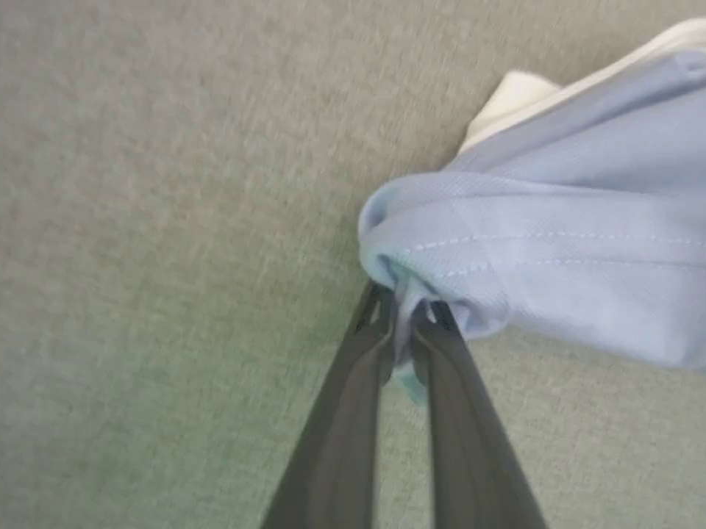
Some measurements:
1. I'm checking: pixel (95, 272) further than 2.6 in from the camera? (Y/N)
Y.
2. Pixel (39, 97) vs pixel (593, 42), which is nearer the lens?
pixel (39, 97)
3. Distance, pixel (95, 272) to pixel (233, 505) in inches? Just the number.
3.0
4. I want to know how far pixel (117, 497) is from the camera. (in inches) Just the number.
4.1
